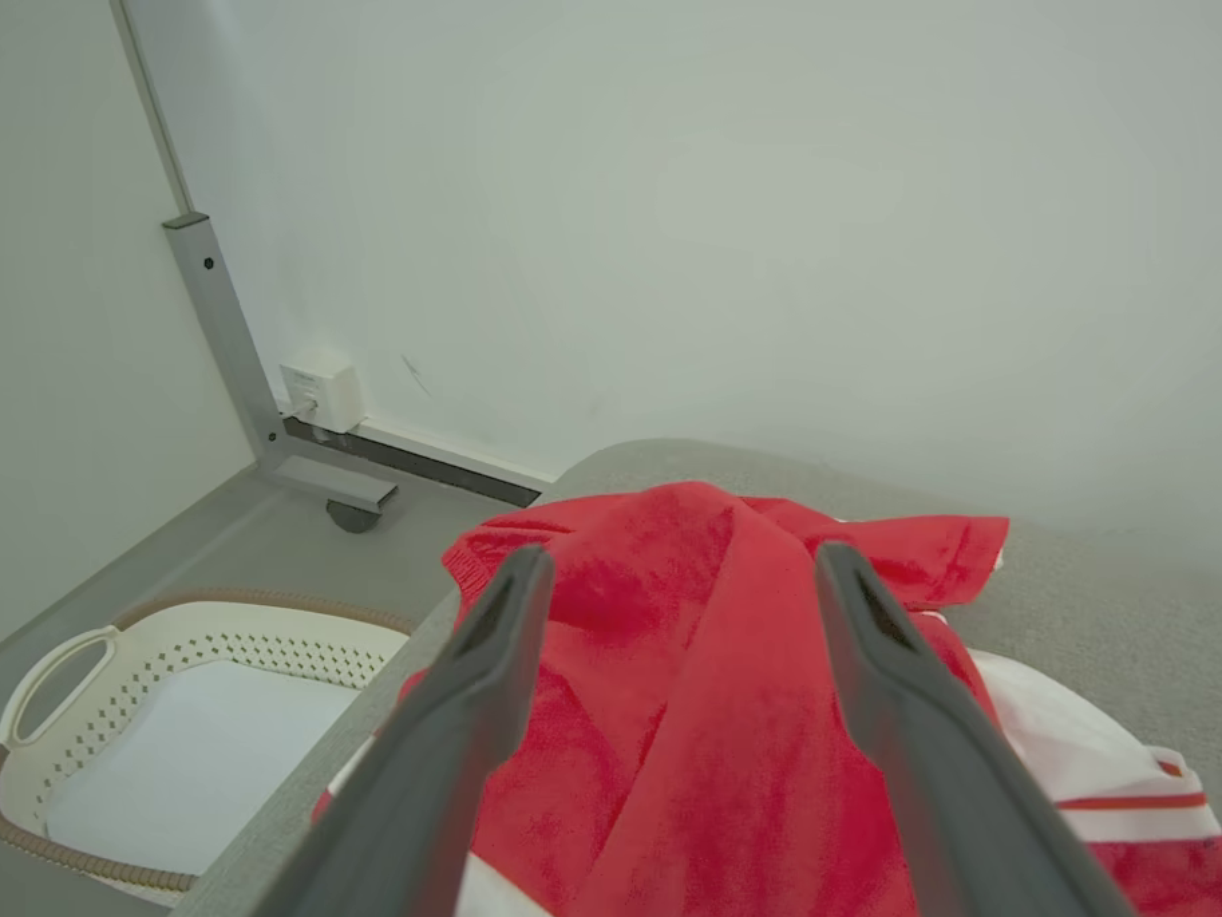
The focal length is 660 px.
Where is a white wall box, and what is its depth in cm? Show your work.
Pixel: (324, 388)
Opposite edges: (314, 350), (332, 431)
Span in the image = sqrt((332 - 314)^2 + (431 - 350)^2) = 83 px
Physical span ≈ 11.1 cm
Depth = focal length * physical span / span in the image = 660 * 11.1 / 83 = 88.3 cm
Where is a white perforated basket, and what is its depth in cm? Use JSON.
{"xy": [173, 723], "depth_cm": 56.9}
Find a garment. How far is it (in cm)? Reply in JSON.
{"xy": [723, 696], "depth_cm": 16.8}
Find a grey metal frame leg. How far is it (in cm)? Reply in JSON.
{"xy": [225, 348], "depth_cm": 73.7}
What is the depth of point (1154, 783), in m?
0.183
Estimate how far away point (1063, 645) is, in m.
0.305
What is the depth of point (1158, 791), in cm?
18.2
